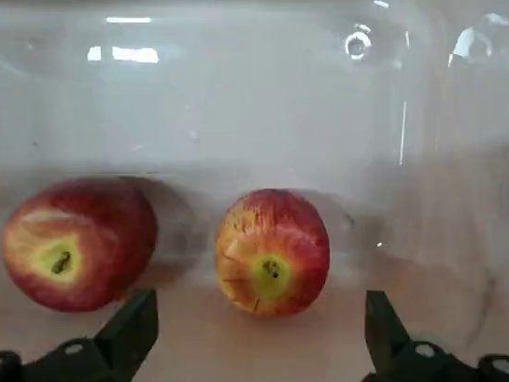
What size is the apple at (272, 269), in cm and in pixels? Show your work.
Real span ≈ 6.9 cm
Endpoints: (272, 189), (272, 315)
Span in the image = 315 - 189 = 126 px
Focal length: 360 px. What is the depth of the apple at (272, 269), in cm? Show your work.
Depth = focal length · real span / span in the image = 360 · 6.9 / 126 = 19.7 cm
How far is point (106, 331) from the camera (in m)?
0.11
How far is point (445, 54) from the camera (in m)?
0.21
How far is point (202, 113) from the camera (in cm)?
23.4
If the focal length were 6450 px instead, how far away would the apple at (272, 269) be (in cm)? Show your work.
Depth = focal length · real span / span in the image = 6450 · 6.9 / 126 = 353.2 cm
